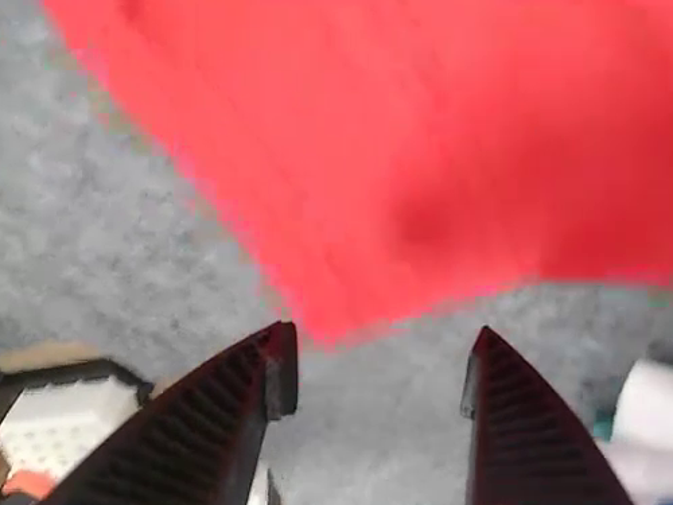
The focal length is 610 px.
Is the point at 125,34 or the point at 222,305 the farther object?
the point at 222,305

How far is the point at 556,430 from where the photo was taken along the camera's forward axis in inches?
3.76

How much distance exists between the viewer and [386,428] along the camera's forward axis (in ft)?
0.65

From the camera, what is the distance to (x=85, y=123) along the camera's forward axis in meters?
0.14

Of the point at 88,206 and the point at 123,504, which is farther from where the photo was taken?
the point at 88,206

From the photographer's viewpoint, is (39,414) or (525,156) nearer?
(525,156)

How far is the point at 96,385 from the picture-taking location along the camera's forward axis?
8.26 inches

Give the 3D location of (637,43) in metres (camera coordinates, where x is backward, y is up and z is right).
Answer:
(-0.105, 0.036, 0.052)

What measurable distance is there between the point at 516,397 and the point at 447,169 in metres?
0.05

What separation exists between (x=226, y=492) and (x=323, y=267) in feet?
0.24

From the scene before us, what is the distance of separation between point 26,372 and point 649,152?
21.3 cm

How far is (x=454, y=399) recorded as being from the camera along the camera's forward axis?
0.18 m

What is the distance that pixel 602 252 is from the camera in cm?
13.5

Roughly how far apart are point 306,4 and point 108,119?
0.182ft

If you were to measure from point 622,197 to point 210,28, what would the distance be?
0.09 m

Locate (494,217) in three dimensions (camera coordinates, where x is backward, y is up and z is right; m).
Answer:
(-0.135, 0.008, 0.035)

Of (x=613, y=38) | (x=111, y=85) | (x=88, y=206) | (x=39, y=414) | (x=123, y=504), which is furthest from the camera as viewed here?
(x=39, y=414)

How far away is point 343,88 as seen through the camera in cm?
12.2

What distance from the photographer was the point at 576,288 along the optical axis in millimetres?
143

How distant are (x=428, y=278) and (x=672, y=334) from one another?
5.9cm

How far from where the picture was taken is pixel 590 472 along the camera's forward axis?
0.284 ft

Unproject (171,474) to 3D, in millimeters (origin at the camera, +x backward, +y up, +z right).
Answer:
(-87, -32, -23)

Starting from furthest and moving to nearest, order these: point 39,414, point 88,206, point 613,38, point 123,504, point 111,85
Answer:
1. point 39,414
2. point 88,206
3. point 111,85
4. point 613,38
5. point 123,504
